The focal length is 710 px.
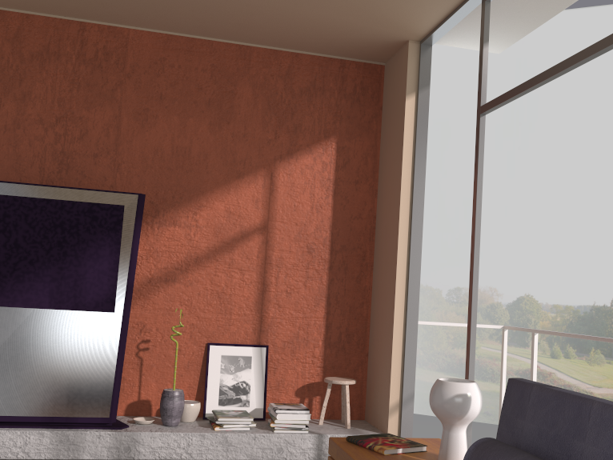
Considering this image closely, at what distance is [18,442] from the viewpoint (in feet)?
14.8

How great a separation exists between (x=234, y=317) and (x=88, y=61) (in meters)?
2.19

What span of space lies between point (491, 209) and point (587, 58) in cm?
1918

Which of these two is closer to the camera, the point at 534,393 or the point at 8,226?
the point at 534,393

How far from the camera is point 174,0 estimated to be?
4867 mm

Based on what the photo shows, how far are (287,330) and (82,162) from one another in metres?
1.98

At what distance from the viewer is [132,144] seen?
5.37 m

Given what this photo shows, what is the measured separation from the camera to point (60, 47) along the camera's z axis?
532 cm

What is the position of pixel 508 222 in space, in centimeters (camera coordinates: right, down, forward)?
(620, -25, 2151)

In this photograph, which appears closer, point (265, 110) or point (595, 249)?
point (265, 110)

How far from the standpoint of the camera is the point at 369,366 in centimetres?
556

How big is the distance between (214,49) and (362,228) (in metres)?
1.82

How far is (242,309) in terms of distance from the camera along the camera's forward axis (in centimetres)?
544

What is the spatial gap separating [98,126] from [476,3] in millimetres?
2839

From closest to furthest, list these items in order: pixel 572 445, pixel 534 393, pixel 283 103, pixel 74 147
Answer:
pixel 572 445, pixel 534 393, pixel 74 147, pixel 283 103

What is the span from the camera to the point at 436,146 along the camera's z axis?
22875mm

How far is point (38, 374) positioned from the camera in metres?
4.68

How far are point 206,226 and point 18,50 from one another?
1846 millimetres

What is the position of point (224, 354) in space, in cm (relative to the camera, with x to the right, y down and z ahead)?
(-61, 94, 536)

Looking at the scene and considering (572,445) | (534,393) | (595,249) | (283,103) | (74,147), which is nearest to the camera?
(572,445)

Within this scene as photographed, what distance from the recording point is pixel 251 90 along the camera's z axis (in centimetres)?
558

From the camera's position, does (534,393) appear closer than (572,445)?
No

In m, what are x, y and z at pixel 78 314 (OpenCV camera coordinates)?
(-1.51, 0.56, 4.78)
